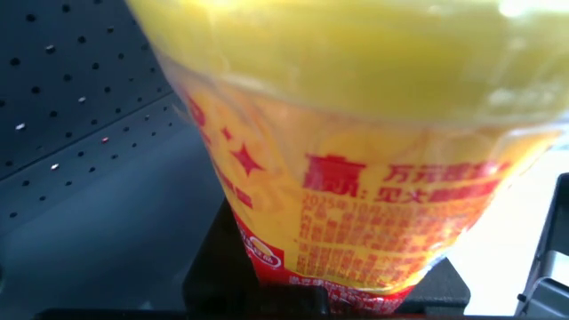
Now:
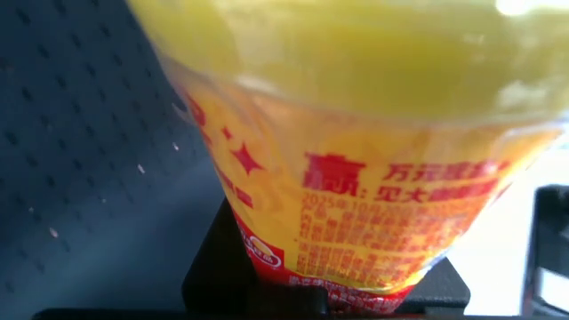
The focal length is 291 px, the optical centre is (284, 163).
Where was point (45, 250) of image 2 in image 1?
[74, 170]
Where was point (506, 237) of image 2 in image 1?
[520, 220]
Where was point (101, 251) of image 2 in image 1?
[123, 180]
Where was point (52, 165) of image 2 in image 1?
[84, 88]
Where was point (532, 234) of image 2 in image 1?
[548, 218]
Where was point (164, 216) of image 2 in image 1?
[183, 156]
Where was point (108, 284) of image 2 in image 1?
[128, 209]
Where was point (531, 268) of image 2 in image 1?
[542, 249]
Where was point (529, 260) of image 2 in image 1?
[542, 242]
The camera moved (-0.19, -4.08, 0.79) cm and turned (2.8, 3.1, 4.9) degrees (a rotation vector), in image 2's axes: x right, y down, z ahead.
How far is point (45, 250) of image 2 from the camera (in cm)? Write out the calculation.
In image 1: (74, 170)
Lens distortion: small
Corrected for the turn = (74, 170) rotated by (-2.8, -3.1, -4.9) degrees = (50, 204)
Shift in y = 204 - 250 = -46 px
Pixels from centre = 204 - 163 = 41 px
Depth = (focal length * move down - pixels from centre * move ahead) / shift = (291 * (-4.08) - 41 * 0.79) / (-46) = (-1187.28 - 32.39) / (-46) = -1219.67 / (-46) = 26.5 cm
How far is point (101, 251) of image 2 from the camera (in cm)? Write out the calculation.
In image 1: (123, 180)
Lens distortion: small
Corrected for the turn = (123, 180) rotated by (-2.8, -3.1, -4.9) degrees = (104, 210)
Shift in y = 210 - 251 = -41 px
Pixels from centre = 210 - 163 = 47 px
Depth = (focal length * move down - pixels from centre * move ahead) / shift = (291 * (-4.08) - 47 * 0.79) / (-41) = (-1187.28 - 37.13) / (-41) = -1224.41 / (-41) = 29.9 cm
